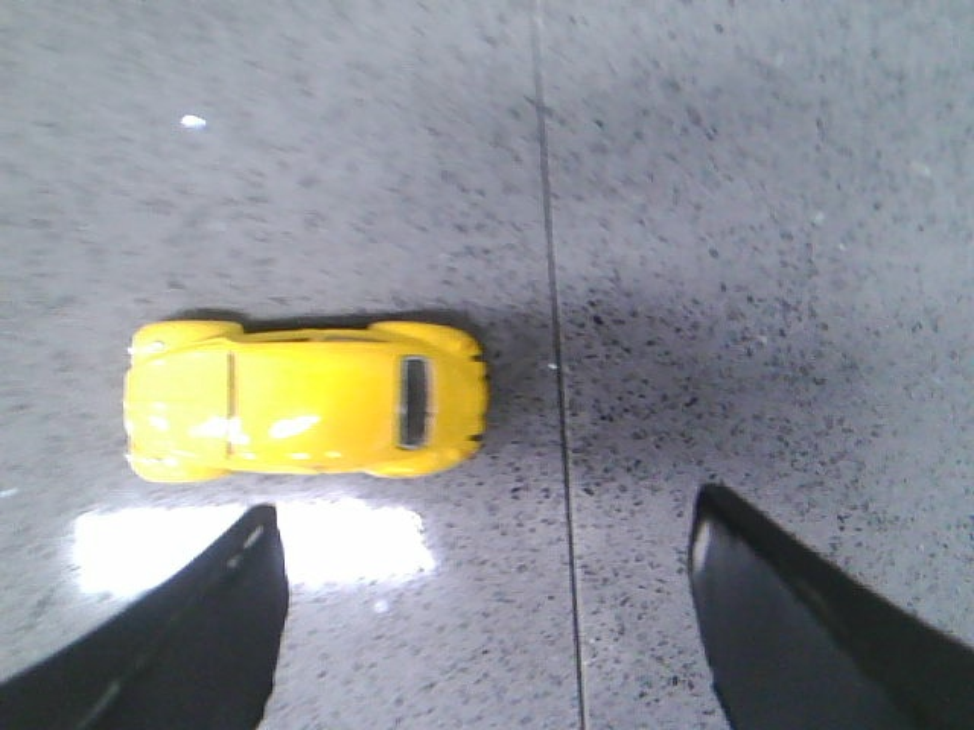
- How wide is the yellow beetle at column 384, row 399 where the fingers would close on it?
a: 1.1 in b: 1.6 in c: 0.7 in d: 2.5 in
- b: 1.6 in
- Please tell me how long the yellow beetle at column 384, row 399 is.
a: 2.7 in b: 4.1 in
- b: 4.1 in
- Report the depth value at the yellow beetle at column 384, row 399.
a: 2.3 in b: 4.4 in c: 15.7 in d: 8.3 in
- d: 8.3 in
